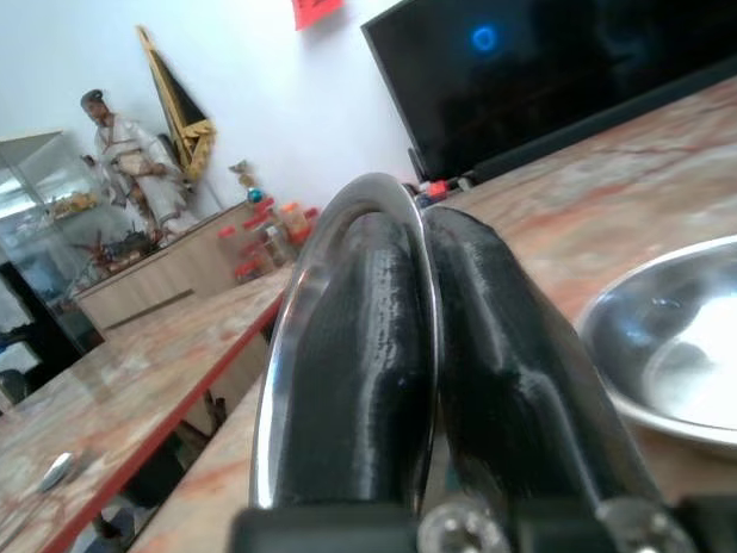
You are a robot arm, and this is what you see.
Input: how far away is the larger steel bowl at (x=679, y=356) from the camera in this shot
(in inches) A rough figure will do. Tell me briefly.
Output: The range from the camera to the larger steel bowl at (x=679, y=356) is 10in.
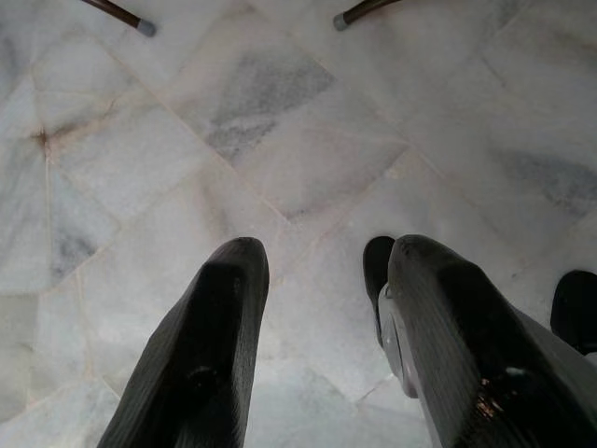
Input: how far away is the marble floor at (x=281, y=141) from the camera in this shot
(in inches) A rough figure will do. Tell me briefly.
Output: The range from the camera to the marble floor at (x=281, y=141) is 28in.
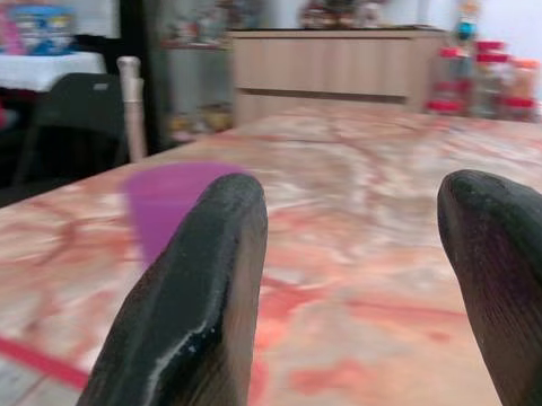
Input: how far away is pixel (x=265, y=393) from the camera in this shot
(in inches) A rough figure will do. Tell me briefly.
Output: The range from the camera to pixel (x=265, y=393) is 9in.
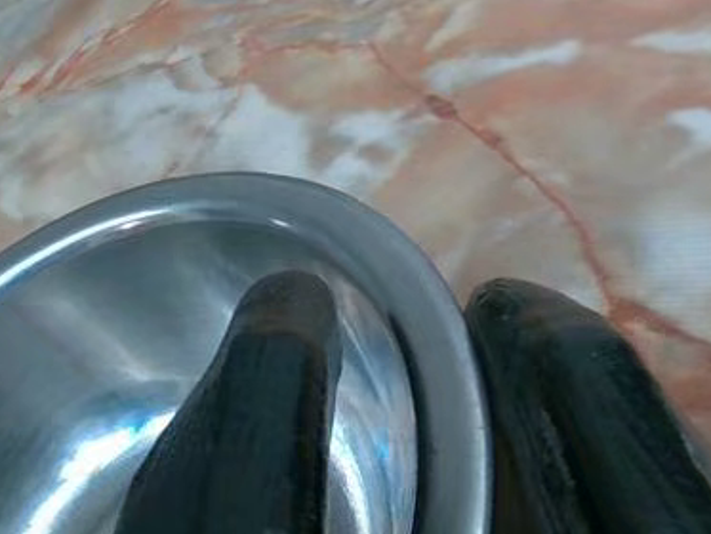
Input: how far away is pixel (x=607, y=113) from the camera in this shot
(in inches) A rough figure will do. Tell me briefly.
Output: The range from the camera to pixel (x=607, y=113) is 7in.
